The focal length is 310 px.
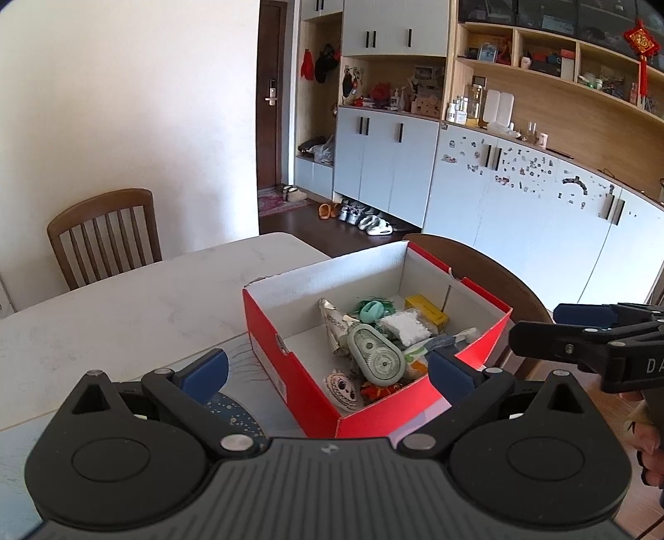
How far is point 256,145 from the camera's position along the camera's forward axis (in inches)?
114.18

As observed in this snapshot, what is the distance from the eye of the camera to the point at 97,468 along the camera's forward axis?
0.04 m

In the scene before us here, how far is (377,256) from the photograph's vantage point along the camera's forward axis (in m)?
0.47

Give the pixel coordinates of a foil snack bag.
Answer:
[332, 322]

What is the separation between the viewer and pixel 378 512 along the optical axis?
0.135 feet

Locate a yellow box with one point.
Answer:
(427,310)

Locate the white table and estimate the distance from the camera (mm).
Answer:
(125,308), 463 mm

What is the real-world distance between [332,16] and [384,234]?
2.06 m

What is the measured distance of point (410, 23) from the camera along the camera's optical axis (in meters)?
1.54

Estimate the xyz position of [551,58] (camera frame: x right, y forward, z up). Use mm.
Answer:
(1359, 1162, 1335)

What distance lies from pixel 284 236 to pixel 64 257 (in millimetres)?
871

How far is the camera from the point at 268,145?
2990 mm

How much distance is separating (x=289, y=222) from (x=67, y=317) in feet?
7.54

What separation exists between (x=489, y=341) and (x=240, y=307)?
1.239 feet

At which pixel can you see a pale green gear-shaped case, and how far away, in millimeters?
[375, 355], 348 millimeters

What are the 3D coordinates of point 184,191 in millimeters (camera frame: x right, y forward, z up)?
(-612, 1182, 361)

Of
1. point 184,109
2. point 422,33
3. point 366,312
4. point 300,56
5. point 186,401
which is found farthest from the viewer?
point 300,56

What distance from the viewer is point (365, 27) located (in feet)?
5.91

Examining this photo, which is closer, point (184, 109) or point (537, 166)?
point (184, 109)

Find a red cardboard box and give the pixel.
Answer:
(291, 374)

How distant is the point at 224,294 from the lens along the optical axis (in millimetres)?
521

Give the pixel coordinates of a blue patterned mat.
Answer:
[237, 416]

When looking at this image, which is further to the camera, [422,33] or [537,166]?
[422,33]
